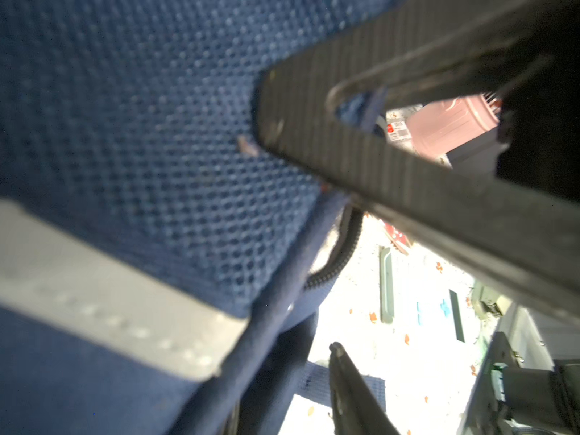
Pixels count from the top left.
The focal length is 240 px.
Input: Quick sanity check: the spot at <480, 346> more than 0.2 m out from the camera? Reply YES or NO.
Output: YES
Input: From this vantage point, how far off is the spot at <503, 90>? A rough figure will do. Tell me briefly.
Output: Looks like 0.06 m.
Input: Does the spot at <532, 328> sit beyond the 1.2 m mark from the camera? Reply YES or NO.
Output: NO
